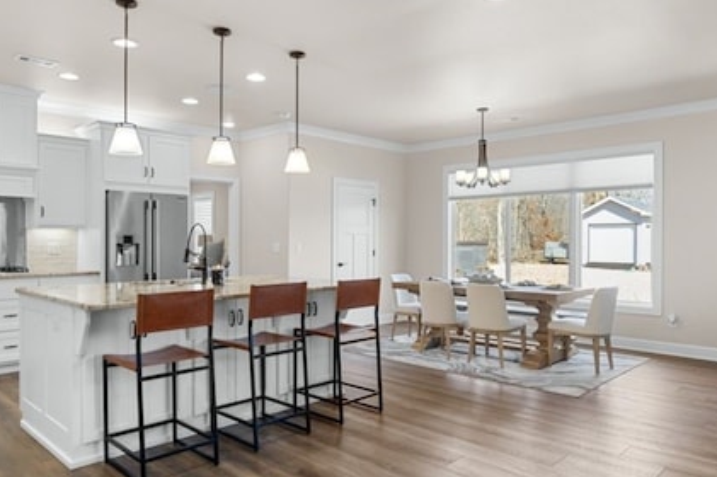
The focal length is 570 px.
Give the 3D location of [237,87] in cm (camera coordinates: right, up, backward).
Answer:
(-116, 144, -540)

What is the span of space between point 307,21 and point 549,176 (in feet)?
15.3

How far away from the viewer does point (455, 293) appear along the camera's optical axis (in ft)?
20.4

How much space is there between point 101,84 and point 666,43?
4769mm

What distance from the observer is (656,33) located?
4133 mm

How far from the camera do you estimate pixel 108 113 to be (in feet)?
20.9

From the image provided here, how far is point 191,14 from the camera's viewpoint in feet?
11.8

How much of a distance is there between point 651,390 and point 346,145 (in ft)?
15.4

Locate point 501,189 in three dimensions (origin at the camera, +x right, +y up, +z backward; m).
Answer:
(1.92, 0.66, -7.90)

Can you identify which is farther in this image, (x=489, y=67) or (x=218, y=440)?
(x=489, y=67)

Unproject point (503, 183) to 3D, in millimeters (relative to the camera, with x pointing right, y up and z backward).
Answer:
(1664, 643, -6778)

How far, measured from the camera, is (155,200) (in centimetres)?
626

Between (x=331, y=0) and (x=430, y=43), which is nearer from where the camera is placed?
(x=331, y=0)

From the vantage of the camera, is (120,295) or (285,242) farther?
(285,242)

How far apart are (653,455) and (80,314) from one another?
3.35 m

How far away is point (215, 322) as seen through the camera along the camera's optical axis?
145 inches

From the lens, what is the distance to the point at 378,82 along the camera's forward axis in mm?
5275

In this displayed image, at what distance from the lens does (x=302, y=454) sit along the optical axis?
3.32 metres

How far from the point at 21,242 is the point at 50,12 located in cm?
288

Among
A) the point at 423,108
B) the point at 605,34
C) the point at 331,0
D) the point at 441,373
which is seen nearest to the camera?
the point at 331,0

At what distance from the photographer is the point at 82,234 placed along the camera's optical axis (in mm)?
6037

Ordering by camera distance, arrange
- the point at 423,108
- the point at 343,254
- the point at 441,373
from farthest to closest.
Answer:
the point at 343,254
the point at 423,108
the point at 441,373

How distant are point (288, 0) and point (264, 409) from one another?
2691 mm
